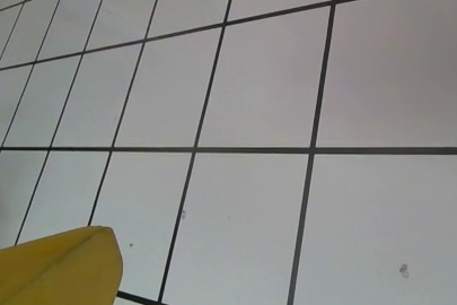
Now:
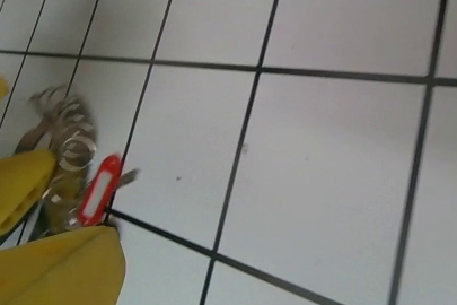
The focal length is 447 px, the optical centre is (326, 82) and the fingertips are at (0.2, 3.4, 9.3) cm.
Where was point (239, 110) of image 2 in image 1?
[179, 185]
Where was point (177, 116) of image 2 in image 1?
[131, 193]
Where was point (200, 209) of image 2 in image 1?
[147, 269]
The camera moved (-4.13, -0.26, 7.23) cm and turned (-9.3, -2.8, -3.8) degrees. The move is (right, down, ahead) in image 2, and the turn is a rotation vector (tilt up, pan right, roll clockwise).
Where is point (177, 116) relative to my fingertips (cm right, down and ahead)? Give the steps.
Match in image 1: (131, 193)
Lens distortion: small, but the parallax is too slight for a reliable depth
Estimated depth ≈ 27.4 cm
Right of the camera = (x − centre x) × depth / focal length = (177 − 326) × 27.4 / 447 = -9.1 cm
Down from the camera = (y − centre y) × depth / focal length = (116 − 82) × 27.4 / 447 = 2.1 cm
Offset = (right, down, depth) − fingertips = (-9.1, 2.1, 27.4) − (0.2, 3.4, 9.3) = (-9.3, -1.3, 18.1) cm
Between the fingers? no
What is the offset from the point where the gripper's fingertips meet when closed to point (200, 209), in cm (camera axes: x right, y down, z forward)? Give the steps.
Match in image 1: (147, 269)
Lens distortion: small
Without the rotation = (147, 269) rotated by (9.3, 2.8, 3.8) degrees = (171, 176)
Parallax in y = 176 − 209 = -33 px
Pixels from centre = 176 − 82 = 94 px
Depth = (focal length × move down − pixels from centre × move ahead) / parallax = (447 × (-0.26) − 94 × 7.23) / (-33) = (-116.22 − 679.62) / (-33) = -795.84 / (-33) = 24.1 cm
Right of the camera = (x − centre x) × depth / focal length = (200 − 326) × 24.1 / 447 = -6.8 cm
Down from the camera = (y − centre y) × depth / focal length = (209 − 82) × 24.1 / 447 = 6.8 cm
Offset = (right, down, depth) − fingertips = (-6.8, 6.8, 24.1) − (0.2, 3.4, 9.3) = (-7.0, 3.4, 14.8) cm
Between the fingers? no
